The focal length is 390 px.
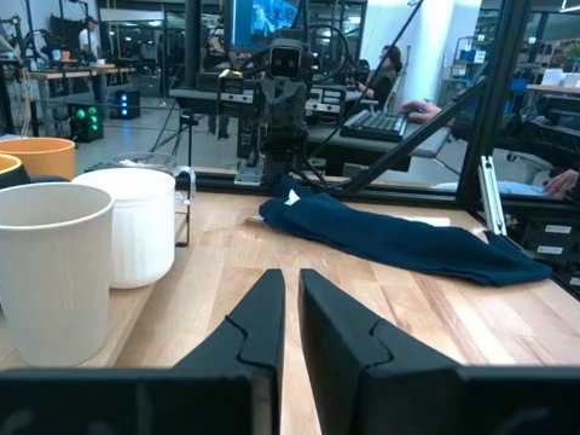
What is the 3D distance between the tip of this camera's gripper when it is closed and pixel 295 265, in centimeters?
40.2

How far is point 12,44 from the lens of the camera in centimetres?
376.8

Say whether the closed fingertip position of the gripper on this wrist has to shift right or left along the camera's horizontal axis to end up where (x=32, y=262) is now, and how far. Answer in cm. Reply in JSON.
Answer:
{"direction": "left", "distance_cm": 14.2}

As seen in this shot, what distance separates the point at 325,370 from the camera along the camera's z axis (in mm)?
79

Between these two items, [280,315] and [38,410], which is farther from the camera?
[280,315]

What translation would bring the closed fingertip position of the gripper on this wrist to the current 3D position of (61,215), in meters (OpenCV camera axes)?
(-0.161, -0.021, 0.150)

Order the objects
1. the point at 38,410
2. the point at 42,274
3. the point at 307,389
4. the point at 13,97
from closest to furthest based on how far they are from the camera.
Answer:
the point at 38,410
the point at 42,274
the point at 307,389
the point at 13,97

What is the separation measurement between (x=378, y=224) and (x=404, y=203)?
9.38 inches

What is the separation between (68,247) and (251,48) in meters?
1.059

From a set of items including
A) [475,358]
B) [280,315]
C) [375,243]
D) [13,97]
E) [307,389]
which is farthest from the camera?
[13,97]

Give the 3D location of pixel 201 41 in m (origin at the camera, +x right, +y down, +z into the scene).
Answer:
(-0.270, -0.533, 1.167)

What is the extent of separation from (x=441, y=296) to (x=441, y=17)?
521.1 centimetres

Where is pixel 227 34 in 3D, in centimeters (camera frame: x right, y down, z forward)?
(-17.7, -51.7, 109.5)

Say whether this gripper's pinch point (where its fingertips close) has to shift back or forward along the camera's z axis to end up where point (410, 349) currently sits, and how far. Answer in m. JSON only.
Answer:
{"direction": "back", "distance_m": 0.045}

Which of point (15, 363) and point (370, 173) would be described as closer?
point (15, 363)

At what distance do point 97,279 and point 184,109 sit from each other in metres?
1.094

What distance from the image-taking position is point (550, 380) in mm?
37

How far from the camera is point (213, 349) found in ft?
0.203

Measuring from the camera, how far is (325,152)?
1.053m

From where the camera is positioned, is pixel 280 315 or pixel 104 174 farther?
pixel 104 174

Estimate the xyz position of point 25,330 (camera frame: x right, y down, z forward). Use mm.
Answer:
(-164, 70, 227)

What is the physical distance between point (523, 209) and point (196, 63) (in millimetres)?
954

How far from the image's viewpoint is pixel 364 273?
1.658 feet

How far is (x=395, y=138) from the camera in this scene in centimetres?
100.6

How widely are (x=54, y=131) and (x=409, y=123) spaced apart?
15.173 ft

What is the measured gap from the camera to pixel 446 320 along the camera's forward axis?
42.5 cm

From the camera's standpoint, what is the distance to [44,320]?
0.223 metres
